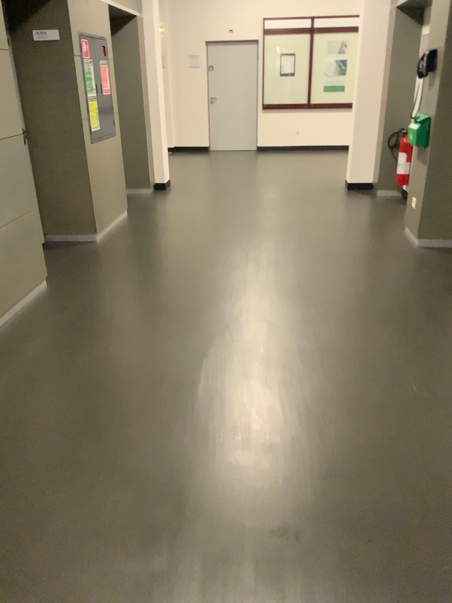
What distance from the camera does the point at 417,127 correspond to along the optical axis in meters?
4.42

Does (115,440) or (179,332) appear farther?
(179,332)

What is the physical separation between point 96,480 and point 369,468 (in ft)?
3.50

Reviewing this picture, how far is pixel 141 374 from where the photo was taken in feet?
8.59

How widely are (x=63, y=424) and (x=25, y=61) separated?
327 centimetres

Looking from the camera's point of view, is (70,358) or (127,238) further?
(127,238)

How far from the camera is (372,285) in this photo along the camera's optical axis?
3639mm

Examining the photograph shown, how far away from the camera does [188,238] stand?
475 cm

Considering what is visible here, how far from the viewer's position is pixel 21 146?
331cm

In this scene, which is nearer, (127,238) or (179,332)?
(179,332)

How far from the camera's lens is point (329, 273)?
386cm

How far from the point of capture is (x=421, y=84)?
14.4ft

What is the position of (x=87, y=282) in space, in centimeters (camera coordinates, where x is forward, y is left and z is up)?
(379, 105, 9)

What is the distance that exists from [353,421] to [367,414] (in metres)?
0.09

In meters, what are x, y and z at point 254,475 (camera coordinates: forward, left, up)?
(1.93, -0.11, -0.70)

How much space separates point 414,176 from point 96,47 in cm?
312

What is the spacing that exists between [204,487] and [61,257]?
10.0 feet

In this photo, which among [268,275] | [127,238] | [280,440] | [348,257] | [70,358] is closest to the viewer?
[280,440]

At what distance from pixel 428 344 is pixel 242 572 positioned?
1809 mm

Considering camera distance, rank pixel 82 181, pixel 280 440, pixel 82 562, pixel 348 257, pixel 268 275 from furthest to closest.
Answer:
pixel 82 181, pixel 348 257, pixel 268 275, pixel 280 440, pixel 82 562

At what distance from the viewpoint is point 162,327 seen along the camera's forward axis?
309 centimetres

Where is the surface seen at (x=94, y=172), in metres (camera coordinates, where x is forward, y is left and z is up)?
(4.61, 1.21, 1.14)

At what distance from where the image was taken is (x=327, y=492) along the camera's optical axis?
6.09ft
